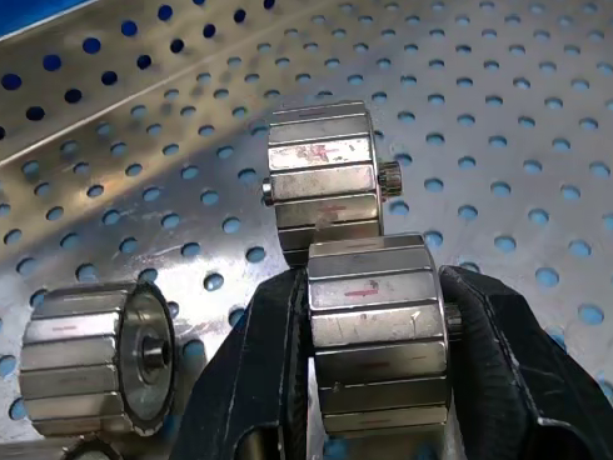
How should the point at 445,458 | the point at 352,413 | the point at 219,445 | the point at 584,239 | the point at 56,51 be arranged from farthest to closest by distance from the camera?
the point at 56,51 > the point at 584,239 > the point at 445,458 > the point at 352,413 > the point at 219,445

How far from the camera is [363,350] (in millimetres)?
79

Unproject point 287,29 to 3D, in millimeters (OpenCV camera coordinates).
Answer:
(-8, -88, 221)

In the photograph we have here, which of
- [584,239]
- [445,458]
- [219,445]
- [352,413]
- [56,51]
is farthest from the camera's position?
[56,51]

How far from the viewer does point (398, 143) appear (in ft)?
0.570

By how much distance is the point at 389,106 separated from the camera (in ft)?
0.607

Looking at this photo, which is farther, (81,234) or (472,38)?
(472,38)

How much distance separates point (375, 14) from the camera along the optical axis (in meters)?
0.221

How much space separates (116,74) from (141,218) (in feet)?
0.217

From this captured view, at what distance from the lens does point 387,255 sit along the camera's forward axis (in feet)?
0.289

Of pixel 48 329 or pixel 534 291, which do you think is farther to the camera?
pixel 534 291

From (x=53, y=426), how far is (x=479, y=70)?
0.595 feet

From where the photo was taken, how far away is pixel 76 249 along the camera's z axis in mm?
161

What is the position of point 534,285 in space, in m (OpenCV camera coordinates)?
(0.063, 0.015, 0.136)

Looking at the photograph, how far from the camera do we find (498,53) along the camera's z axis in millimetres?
198

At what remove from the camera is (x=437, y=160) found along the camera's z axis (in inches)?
6.57

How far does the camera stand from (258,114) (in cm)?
19.0

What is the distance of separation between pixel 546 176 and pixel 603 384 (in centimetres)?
6.8

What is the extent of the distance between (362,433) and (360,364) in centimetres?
1.8

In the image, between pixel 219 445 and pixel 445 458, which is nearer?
pixel 219 445

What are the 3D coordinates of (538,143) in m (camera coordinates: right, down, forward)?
(0.079, -0.029, 0.167)

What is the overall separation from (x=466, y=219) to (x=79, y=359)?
4.38 inches
